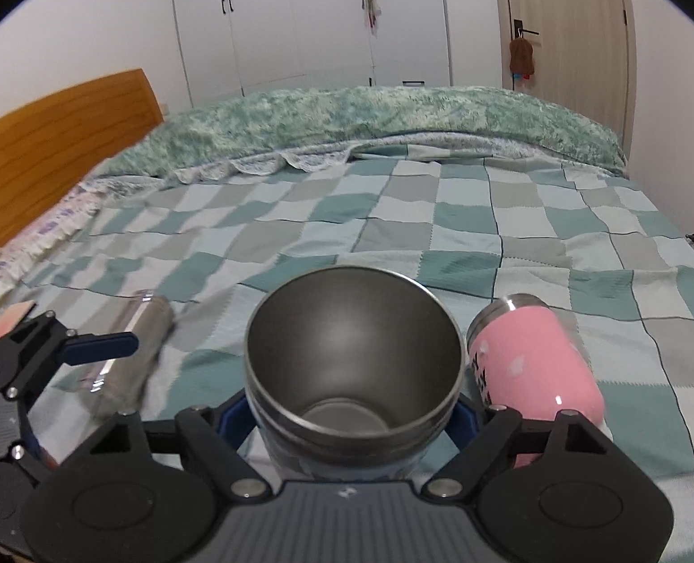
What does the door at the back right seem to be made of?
It seems to be made of light-coloured wood.
How far is the pink cup @ (533, 360) from where the picture was taken (millimetres)?
About 186 mm.
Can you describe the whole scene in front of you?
I see a bedroom with a bed covered in a checkered sheet, and white cabinets and a door behind it. An open metal cup stands between my gripper's black fingers. A pink cup and a shiny metal cylinder lie on the sheet on either side of it.
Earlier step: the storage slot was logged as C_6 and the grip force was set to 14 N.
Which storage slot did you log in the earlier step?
Slot C_6
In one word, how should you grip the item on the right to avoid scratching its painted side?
Gently
